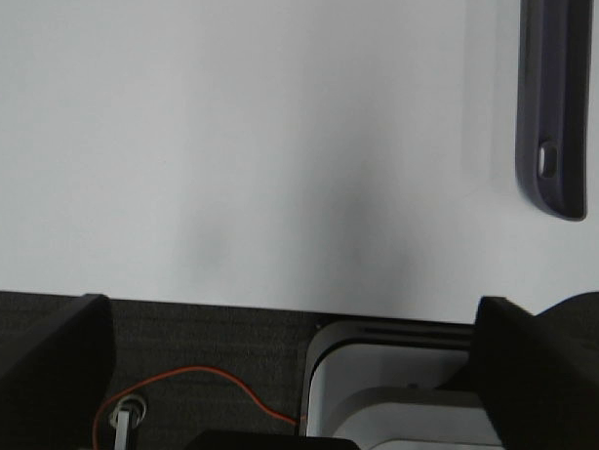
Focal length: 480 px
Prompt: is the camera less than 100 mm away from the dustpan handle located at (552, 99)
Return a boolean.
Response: false

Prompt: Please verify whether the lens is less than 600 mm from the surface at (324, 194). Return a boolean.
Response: true

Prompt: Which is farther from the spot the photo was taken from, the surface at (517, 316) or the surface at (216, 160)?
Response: the surface at (216, 160)

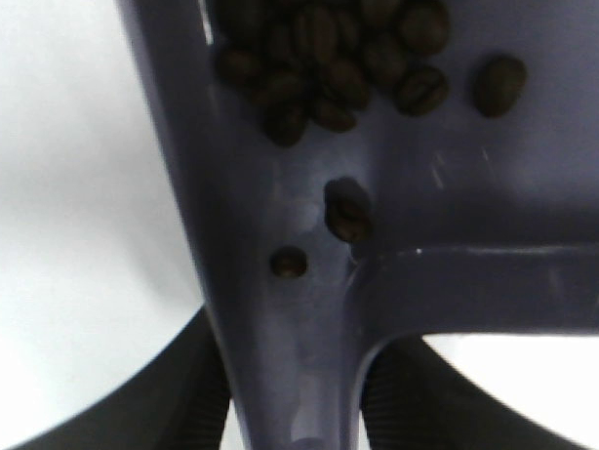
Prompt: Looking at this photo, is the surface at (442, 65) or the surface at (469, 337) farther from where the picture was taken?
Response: the surface at (469, 337)

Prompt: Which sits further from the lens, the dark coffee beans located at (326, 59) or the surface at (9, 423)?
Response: the surface at (9, 423)

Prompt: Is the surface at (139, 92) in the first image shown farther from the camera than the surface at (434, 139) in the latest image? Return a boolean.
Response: true

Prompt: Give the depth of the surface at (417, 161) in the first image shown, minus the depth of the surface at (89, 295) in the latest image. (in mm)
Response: 138 mm

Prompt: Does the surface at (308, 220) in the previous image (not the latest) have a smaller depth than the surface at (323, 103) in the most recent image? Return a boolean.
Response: false

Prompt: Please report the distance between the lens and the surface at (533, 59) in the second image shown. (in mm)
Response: 105 mm

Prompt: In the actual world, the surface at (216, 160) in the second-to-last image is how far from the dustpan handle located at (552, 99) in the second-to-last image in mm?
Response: 179 mm

